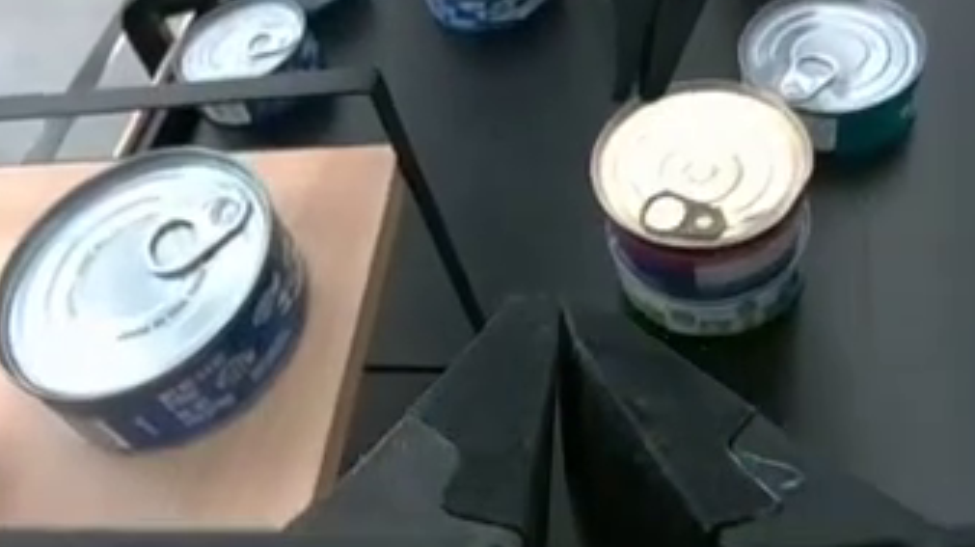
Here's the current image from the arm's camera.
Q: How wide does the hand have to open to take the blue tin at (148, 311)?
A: Approx. 7.9 centimetres.
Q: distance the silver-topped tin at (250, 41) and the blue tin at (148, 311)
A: Approx. 33.9 centimetres.
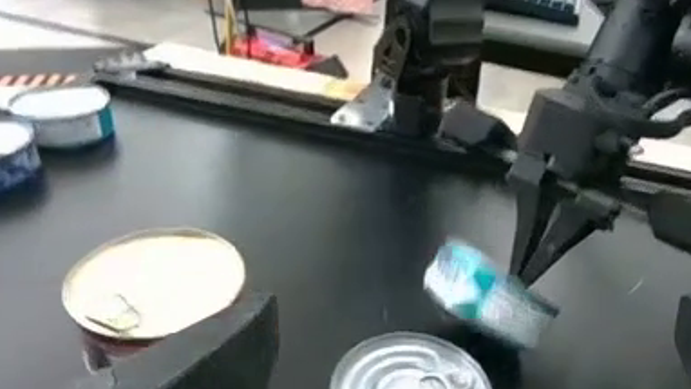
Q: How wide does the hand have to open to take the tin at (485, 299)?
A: Approx. 3.8 centimetres.
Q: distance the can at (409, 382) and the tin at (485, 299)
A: Approx. 7.6 centimetres.
